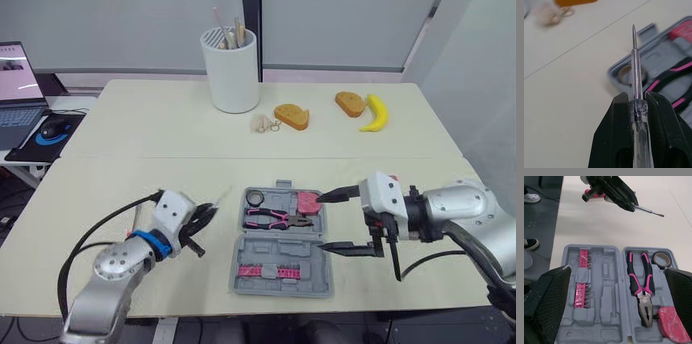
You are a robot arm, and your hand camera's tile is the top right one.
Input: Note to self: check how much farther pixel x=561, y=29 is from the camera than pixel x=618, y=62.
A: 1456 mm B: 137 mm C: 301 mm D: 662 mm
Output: B
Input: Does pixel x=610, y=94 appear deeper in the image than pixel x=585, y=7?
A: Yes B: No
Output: B
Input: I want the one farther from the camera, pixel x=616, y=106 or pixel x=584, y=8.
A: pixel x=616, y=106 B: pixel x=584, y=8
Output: B
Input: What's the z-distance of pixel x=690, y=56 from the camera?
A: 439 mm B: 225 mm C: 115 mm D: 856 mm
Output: B
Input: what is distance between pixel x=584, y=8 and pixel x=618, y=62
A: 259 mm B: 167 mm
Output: A
